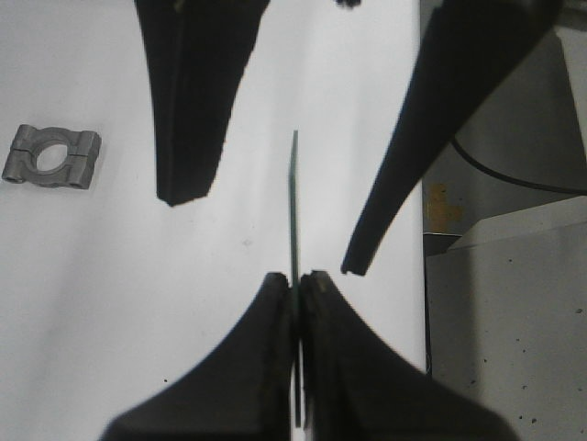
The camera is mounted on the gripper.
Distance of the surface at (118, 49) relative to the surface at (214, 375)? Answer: 0.323 m
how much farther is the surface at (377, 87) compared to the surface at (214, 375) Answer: 0.258 m
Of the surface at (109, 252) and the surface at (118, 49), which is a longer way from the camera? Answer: the surface at (118, 49)
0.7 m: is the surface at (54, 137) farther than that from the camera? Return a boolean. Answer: false
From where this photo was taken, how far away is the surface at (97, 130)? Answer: 0.311 m
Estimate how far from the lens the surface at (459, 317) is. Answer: 0.746 m
